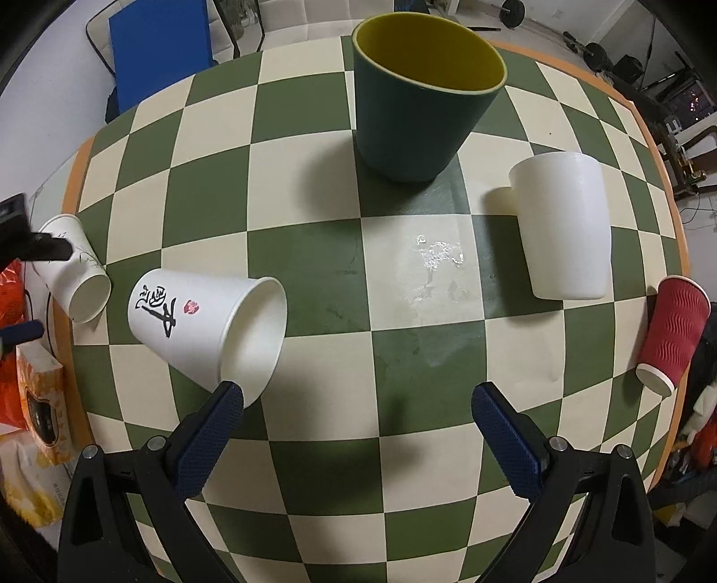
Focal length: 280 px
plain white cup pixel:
x=565, y=229
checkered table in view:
yes
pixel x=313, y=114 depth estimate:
17.9 cm
